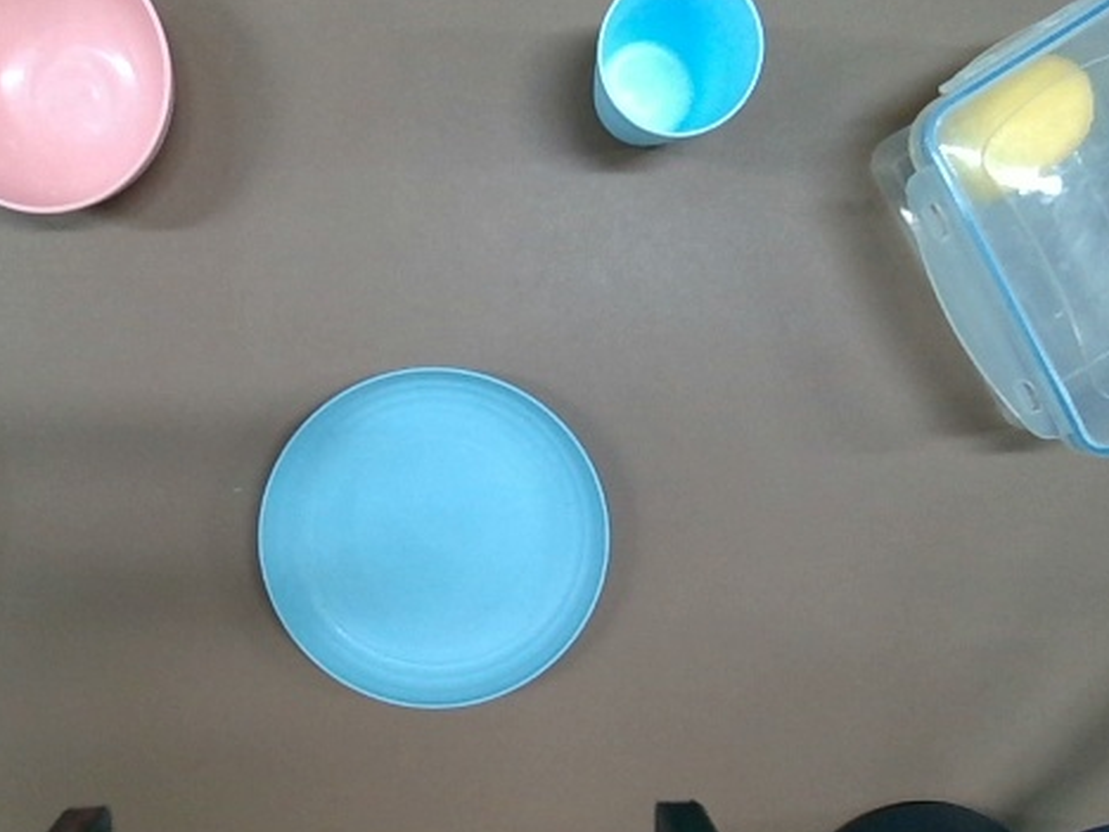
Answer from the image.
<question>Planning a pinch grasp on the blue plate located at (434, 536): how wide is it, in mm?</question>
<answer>About 202 millimetres, judging by the image.</answer>
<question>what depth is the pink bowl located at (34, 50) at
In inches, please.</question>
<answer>Depth: 19.2 inches.</answer>
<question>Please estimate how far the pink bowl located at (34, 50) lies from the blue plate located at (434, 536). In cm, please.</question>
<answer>approx 34.4 centimetres</answer>
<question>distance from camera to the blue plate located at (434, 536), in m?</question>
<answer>Approximately 0.541 metres.</answer>
